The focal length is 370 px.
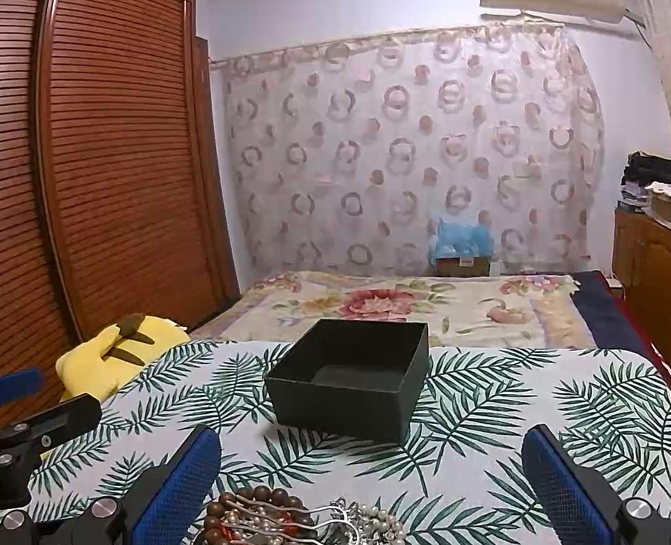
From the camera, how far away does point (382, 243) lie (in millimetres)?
2270

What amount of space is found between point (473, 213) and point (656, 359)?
58.30 inches

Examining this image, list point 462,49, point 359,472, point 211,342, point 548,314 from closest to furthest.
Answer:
1. point 359,472
2. point 211,342
3. point 548,314
4. point 462,49

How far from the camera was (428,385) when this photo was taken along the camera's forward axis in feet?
1.21

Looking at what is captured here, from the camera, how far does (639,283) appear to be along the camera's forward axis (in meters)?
1.47

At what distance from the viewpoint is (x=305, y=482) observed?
26.4 cm

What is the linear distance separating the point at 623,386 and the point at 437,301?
39.68 inches

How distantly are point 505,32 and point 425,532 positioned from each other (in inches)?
92.99

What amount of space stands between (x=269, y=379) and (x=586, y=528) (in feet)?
0.96

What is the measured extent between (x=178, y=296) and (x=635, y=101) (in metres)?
2.60

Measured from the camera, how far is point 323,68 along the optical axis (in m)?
2.05

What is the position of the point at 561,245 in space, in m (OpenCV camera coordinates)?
(1.320, -0.198, 1.904)

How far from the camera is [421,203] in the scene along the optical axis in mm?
2149

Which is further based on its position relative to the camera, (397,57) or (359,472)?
(397,57)

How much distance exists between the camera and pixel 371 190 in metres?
2.19

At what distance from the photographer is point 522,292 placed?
1.26m

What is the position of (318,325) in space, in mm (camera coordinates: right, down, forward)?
(-20, 60, 423)

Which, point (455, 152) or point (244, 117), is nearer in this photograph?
point (455, 152)

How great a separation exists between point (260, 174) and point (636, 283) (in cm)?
234.1

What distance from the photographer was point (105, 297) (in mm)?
940

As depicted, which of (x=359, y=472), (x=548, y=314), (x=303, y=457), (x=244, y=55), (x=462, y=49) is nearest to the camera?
(x=359, y=472)

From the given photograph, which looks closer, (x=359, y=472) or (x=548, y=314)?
(x=359, y=472)

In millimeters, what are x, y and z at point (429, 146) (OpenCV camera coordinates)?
(529, -746, 2041)
